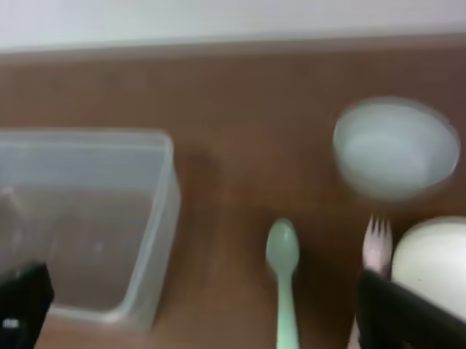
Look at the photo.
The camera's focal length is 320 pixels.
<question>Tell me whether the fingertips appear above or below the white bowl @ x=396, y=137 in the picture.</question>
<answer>below</answer>
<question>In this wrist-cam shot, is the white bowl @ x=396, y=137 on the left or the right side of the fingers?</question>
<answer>right</answer>
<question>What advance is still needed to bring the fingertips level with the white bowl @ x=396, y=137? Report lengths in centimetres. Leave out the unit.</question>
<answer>29.7</answer>
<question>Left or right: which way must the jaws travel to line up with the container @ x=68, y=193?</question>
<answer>left</answer>
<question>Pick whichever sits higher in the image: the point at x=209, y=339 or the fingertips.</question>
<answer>the fingertips</answer>
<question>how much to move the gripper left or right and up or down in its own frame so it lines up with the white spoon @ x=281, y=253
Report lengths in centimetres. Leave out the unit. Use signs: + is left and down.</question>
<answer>(-8.5, 13.7)</answer>
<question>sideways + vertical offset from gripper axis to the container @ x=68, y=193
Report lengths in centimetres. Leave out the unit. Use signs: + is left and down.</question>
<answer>(17.6, 13.0)</answer>
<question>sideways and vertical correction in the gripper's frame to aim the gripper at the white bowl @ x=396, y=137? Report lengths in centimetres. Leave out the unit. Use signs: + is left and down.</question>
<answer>(-24.1, 4.8)</answer>
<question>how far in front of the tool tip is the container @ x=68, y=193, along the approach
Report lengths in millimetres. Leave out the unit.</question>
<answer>305</answer>
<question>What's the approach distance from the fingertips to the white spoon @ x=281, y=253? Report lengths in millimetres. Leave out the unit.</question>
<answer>189</answer>
